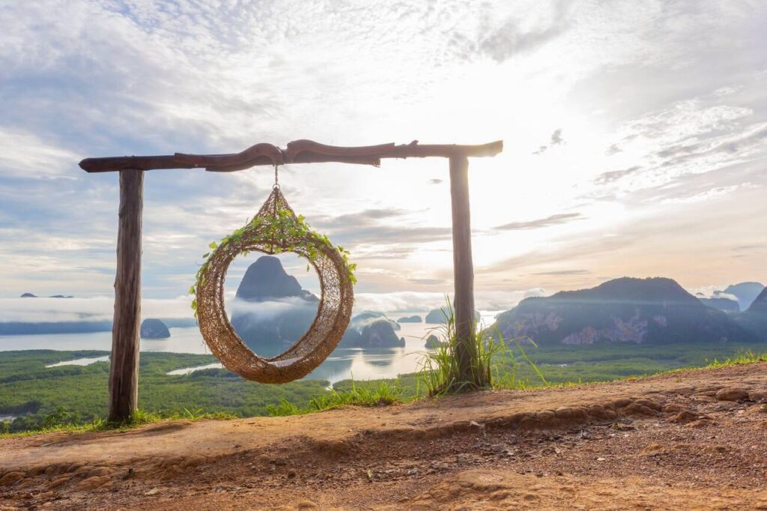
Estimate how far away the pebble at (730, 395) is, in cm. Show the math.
Endpoints: (715, 394), (749, 395)
Physical size ≈ 25.1 cm
Size in pixels = sqrt((749 - 715)^2 + (395 - 394)^2) = 34 px
Focal length ≈ 500 px
Distance = focal length * physical size / size in pixels = 500 * 25.1 / 34 = 369.1 cm
